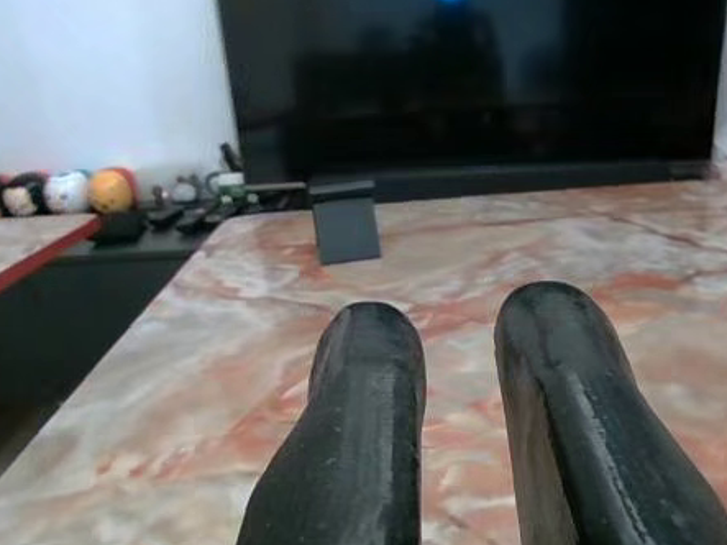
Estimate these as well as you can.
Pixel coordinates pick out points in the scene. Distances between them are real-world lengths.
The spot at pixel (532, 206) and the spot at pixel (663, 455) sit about 30.2 inches from each other.
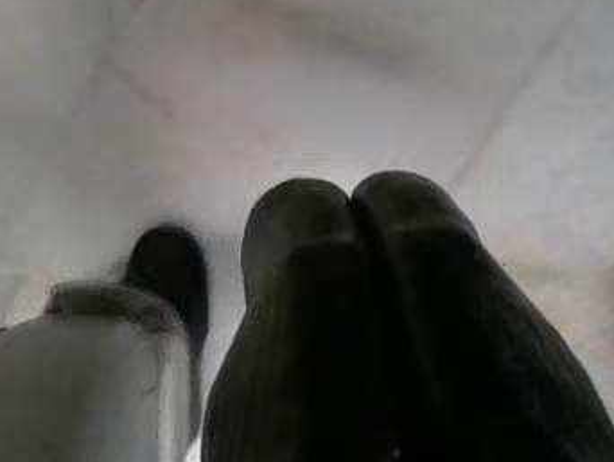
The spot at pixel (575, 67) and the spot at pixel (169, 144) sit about 14.2 inches from each other.
